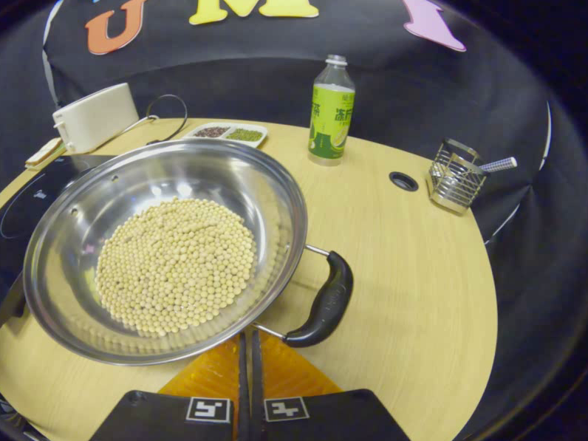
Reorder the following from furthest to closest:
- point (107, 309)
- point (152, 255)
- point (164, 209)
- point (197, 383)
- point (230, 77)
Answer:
point (230, 77)
point (164, 209)
point (152, 255)
point (107, 309)
point (197, 383)

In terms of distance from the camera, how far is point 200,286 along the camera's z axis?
0.598 ft

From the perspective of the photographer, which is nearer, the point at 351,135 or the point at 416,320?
the point at 416,320

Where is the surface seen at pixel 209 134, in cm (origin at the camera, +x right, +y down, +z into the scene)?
(-16.6, -20.9, 44.4)

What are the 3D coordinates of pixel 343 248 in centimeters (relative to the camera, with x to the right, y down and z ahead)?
(5.5, 3.4, 25.9)

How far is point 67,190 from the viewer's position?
0.168 metres

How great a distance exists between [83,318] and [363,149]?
20.94 inches

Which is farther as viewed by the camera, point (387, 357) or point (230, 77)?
point (230, 77)

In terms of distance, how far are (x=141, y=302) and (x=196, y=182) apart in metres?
0.156

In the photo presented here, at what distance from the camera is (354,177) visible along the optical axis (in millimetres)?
375

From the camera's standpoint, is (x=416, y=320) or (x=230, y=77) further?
(x=230, y=77)

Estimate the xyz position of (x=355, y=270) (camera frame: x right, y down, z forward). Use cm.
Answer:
(6.6, 5.7, 23.7)

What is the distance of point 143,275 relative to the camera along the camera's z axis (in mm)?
178

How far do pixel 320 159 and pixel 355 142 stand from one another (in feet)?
0.528

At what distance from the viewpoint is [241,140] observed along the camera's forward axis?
1.322 feet

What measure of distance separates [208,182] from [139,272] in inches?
5.16

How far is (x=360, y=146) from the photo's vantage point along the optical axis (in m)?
0.477

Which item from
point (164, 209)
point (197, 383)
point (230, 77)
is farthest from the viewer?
point (230, 77)

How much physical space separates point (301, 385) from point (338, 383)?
10.2 cm

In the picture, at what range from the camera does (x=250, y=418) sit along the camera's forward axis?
55 millimetres

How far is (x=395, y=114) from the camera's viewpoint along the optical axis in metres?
0.531

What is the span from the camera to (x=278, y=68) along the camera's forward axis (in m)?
0.512

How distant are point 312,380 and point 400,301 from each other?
0.161 m
